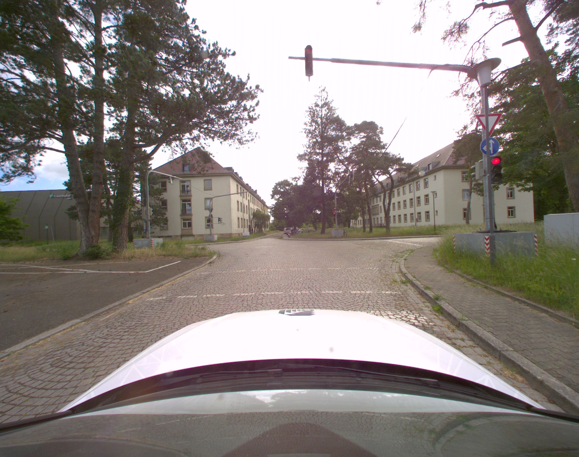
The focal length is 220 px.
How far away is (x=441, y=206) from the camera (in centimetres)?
4188

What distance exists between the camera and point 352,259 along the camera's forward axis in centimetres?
1014

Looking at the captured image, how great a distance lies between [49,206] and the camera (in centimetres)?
3980

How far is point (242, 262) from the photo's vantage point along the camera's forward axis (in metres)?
10.4

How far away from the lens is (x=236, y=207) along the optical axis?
143 feet

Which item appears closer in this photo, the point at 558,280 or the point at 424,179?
the point at 558,280

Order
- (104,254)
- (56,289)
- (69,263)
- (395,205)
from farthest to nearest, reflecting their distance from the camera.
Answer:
(395,205), (104,254), (69,263), (56,289)

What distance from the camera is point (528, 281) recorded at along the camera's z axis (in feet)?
12.6

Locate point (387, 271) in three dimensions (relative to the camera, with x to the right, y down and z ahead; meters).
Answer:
(3.23, 1.52, 7.46)

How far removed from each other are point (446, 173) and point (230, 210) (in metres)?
40.8

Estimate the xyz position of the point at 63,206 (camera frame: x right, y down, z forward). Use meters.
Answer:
(-42.43, -3.85, 39.92)

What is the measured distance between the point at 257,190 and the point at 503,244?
90.4 ft

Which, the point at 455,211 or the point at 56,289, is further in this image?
the point at 455,211

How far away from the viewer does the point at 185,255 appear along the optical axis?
40.8ft

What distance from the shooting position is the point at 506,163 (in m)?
18.1

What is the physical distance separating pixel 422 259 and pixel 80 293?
11.6m

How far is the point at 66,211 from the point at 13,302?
1570 inches

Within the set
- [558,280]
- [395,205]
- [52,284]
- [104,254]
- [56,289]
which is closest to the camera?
[558,280]

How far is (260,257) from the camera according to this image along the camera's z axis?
1198cm

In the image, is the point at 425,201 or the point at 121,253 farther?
the point at 425,201

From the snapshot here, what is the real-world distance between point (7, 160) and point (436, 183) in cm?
5280

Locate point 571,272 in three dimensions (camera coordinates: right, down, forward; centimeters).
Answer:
(489, 79, 381)

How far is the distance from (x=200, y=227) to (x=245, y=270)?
35.1 m
